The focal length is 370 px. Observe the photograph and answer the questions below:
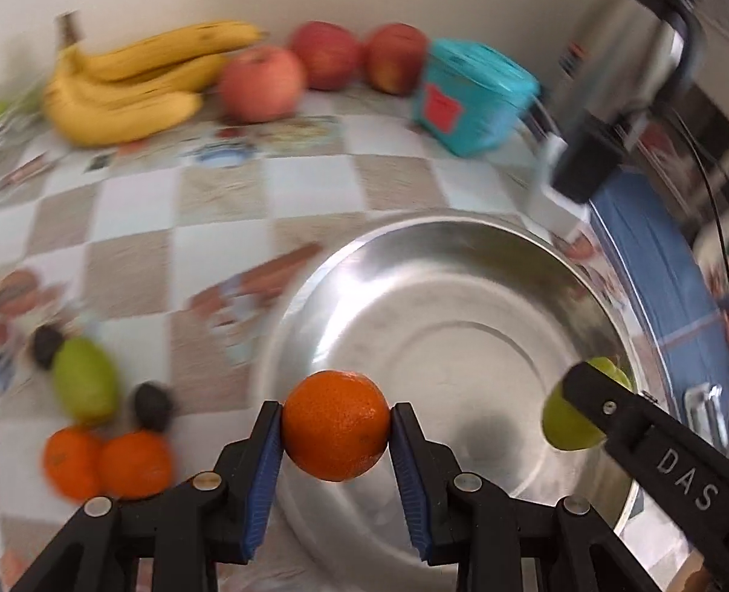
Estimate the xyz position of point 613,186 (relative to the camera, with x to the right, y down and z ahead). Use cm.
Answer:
(29.7, -13.1, 35.6)

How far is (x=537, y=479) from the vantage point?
0.186 metres

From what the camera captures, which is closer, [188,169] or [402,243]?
[402,243]

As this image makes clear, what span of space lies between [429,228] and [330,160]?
10.8 centimetres

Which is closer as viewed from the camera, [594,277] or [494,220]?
[494,220]

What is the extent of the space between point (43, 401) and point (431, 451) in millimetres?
222

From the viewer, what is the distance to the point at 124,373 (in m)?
0.176

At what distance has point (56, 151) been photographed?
252 mm

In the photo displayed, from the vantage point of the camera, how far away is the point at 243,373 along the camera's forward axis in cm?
19.0

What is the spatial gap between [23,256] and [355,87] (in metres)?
0.350

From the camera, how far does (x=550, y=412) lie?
15.4cm

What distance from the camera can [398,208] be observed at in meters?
0.264

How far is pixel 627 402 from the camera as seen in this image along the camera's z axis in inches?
3.87

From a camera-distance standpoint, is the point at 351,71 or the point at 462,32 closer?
the point at 351,71

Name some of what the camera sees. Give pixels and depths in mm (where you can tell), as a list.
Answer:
- steel kettle (621,34)
- green fruit (84,380): 140 mm
- teal tub (471,93): 255 mm
- wide steel bowl (453,322): 228 mm

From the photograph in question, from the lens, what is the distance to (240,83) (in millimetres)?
253

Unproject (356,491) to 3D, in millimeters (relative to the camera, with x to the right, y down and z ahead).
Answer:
(-3, 98, 169)

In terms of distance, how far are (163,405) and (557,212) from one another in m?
0.309
